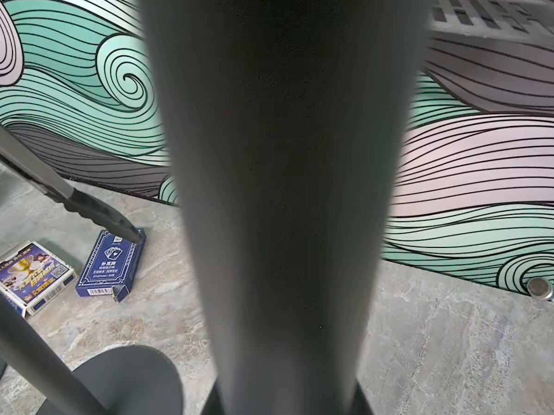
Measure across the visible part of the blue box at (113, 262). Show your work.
Actual size ≈ 6.6 cm
Opposite edges: (89, 255), (136, 269)
Size in pixels = √((136 − 89)² + (269 − 255)²) = 49 px
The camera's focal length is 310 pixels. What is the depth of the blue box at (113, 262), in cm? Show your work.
Distance = focal length × actual size / size in pixels = 310 × 6.6 / 49 = 41.8 cm
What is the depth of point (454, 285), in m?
0.449
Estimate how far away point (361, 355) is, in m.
0.370
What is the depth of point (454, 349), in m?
0.378
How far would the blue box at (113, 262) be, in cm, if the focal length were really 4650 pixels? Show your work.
Distance = focal length × actual size / size in pixels = 4650 × 6.6 / 49 = 626.3 cm
